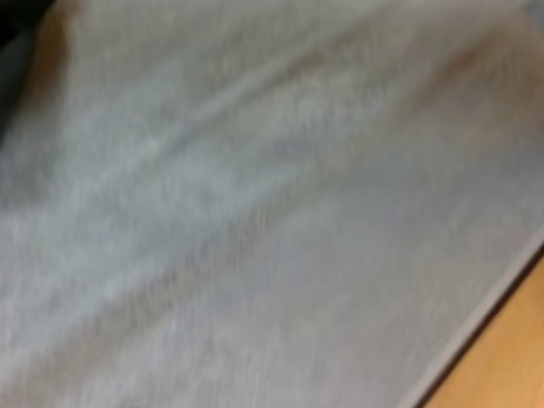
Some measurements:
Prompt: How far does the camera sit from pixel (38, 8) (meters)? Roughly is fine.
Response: 0.34 m

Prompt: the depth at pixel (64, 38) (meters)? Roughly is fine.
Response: 0.43 m

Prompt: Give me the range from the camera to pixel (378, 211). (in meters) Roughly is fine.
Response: 0.42 m

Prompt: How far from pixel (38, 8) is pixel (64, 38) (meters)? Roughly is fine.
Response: 0.09 m

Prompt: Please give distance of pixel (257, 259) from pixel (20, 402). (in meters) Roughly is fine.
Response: 0.14 m

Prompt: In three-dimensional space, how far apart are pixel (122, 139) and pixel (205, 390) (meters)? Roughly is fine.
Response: 0.15 m

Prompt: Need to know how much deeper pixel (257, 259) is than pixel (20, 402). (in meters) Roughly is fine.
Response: 0.06 m

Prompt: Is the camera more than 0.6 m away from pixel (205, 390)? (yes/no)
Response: no

